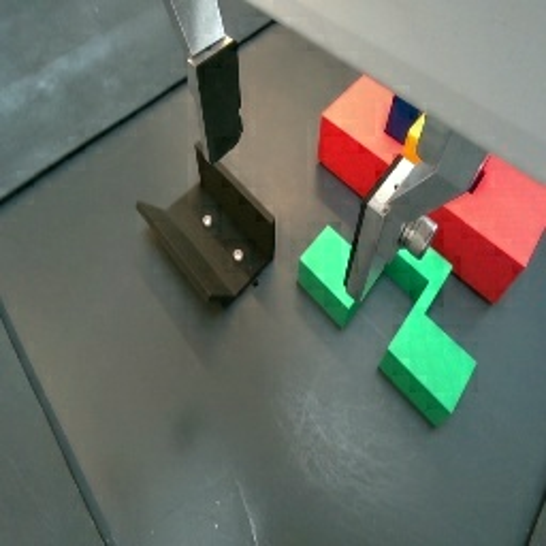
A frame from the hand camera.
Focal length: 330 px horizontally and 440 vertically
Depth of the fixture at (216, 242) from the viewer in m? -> 0.361
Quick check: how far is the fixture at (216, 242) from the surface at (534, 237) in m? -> 0.306
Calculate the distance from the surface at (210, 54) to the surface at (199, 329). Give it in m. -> 0.216
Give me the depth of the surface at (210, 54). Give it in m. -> 0.146
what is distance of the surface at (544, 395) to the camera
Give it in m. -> 0.296
